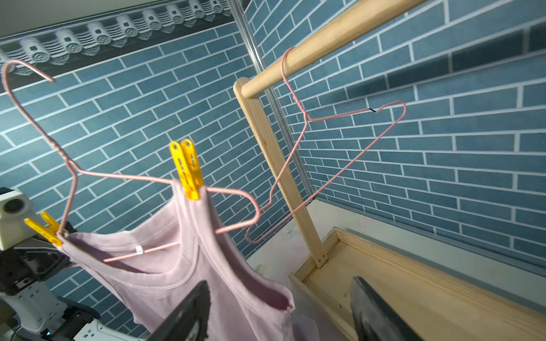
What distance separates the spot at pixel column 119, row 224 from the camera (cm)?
That's 65.9 cm.
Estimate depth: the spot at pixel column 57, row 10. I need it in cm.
That's 50.8 cm.
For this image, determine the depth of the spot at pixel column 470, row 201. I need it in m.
Close to 0.479 m.
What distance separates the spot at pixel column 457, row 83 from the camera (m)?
Estimated at 0.391 m.
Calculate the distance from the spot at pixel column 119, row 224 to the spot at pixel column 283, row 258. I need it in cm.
My estimate is 59.6 cm.
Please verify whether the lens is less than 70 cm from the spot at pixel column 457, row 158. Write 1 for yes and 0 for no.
1
